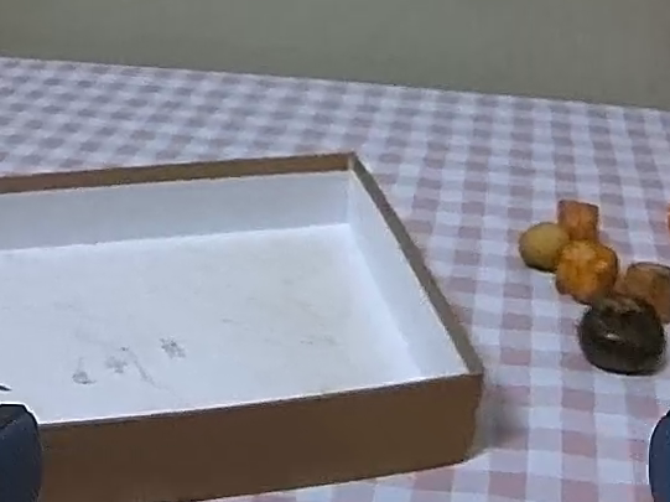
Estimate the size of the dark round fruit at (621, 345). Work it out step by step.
Actual span ≈ 3.6 cm
Opposite edges: (621, 296), (621, 373)
Apparent span = 373 - 296 = 77 px
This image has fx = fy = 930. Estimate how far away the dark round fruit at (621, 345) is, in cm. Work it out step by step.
Distance from the camera = focal length × actual span / apparent span = 930 × 3.6 / 77 = 43.5 cm
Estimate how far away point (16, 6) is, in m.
0.839
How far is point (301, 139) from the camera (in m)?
0.657
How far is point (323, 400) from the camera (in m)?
0.331
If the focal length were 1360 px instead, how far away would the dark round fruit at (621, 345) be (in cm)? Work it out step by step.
Distance from the camera = focal length × actual span / apparent span = 1360 × 3.6 / 77 = 63.6 cm
